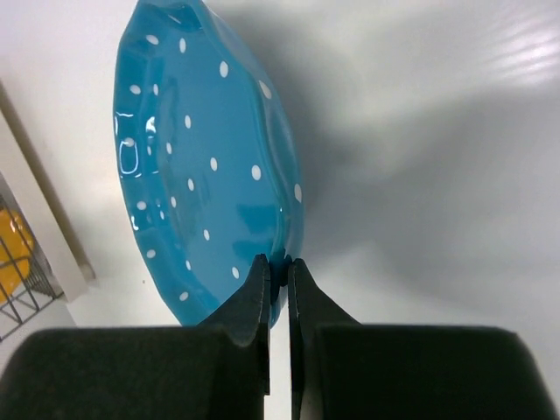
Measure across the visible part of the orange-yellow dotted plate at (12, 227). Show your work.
Actual size ~ 11.7 cm
Edges: (17, 213), (17, 287)
Size in pixels = 287 - 213 = 74 px
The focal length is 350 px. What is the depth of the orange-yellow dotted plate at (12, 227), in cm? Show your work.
Distance = focal length * actual size / size in pixels = 350 * 11.7 / 74 = 55.3 cm
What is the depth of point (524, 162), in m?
0.139
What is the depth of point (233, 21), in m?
0.200
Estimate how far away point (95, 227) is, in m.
0.465
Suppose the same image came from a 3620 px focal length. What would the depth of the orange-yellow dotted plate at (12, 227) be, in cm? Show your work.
Distance = focal length * actual size / size in pixels = 3620 * 11.7 / 74 = 572.4 cm
